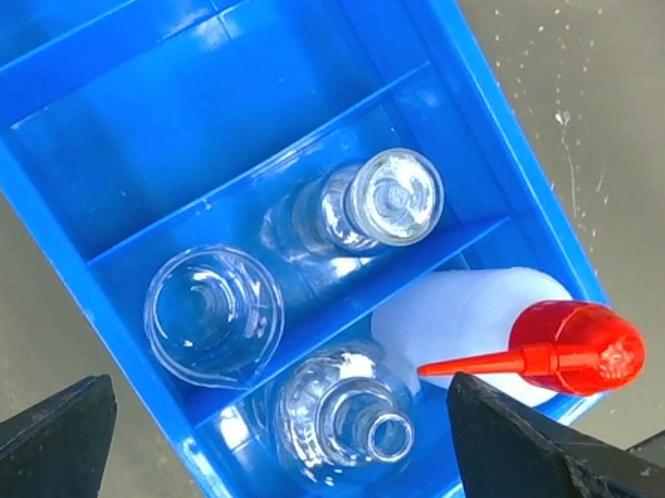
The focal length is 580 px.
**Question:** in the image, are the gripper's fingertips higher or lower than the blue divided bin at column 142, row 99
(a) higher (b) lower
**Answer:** (b) lower

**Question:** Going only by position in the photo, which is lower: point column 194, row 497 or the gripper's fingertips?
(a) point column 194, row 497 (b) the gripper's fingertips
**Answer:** (a) point column 194, row 497

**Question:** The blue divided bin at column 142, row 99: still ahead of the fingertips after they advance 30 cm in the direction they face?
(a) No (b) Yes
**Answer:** (a) No

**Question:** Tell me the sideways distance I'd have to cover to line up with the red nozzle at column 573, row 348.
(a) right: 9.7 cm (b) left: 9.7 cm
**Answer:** (a) right: 9.7 cm

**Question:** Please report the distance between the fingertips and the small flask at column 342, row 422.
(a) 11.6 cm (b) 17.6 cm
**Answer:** (a) 11.6 cm

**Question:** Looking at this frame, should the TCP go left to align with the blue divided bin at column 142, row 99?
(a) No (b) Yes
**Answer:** (b) Yes

